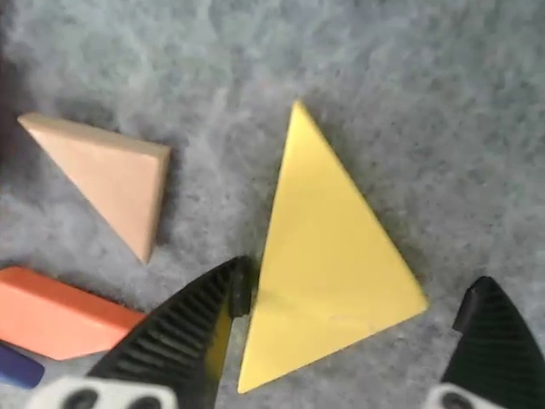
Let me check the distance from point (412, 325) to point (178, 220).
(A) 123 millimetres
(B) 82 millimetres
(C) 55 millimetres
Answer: B
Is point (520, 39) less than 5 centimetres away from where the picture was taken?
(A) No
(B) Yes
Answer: A
